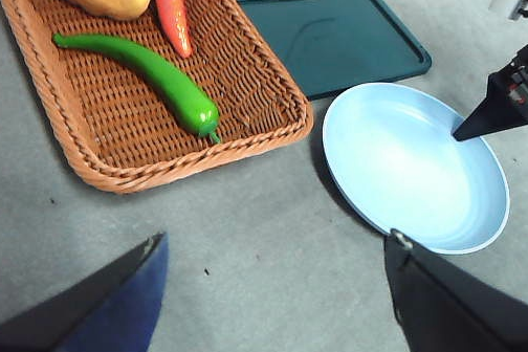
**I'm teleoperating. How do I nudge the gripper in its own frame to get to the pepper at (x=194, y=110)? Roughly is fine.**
left: 7 centimetres, down: 3 centimetres and forward: 26 centimetres

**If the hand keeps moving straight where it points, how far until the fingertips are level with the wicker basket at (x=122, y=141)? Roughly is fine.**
24 centimetres

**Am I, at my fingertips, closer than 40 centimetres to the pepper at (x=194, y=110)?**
yes

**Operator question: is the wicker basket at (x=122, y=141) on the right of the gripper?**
no

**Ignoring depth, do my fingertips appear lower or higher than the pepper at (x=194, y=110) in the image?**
lower

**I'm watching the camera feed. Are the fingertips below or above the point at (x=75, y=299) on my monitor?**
above

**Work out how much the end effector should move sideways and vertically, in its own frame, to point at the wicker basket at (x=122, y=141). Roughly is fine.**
left: 12 centimetres and down: 6 centimetres

